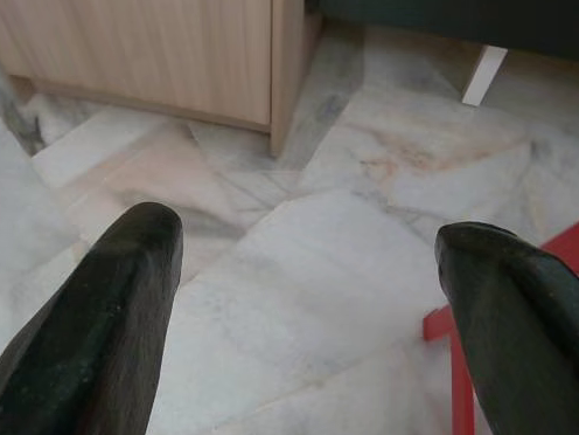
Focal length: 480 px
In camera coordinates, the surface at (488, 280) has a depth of 8.2 cm.
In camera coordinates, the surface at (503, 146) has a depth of 96.4 cm.
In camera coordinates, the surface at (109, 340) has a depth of 6.1 cm.
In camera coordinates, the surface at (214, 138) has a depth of 93.8 cm.
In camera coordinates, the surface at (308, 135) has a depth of 95.6 cm.
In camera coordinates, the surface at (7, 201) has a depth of 84.5 cm.
